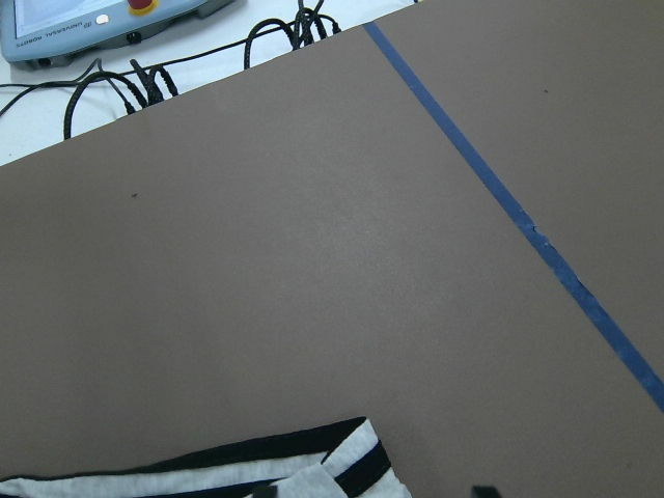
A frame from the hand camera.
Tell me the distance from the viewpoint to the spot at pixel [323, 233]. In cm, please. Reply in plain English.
The estimated depth of the spot at pixel [323, 233] from the camera is 29.9 centimetres.
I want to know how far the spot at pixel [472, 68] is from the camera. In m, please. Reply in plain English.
The spot at pixel [472, 68] appears at a camera distance of 0.357 metres.
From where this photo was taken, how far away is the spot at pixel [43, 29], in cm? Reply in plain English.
Seen from the camera, the spot at pixel [43, 29] lies at a depth of 57.1 centimetres.
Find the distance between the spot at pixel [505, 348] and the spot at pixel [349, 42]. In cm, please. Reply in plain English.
The straight-line distance between the spot at pixel [505, 348] and the spot at pixel [349, 42] is 26.8 centimetres.
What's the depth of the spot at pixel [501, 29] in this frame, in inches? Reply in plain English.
Along the camera's viewing axis, the spot at pixel [501, 29] is 14.8 inches out.
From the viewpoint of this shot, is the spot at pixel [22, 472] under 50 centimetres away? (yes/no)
yes
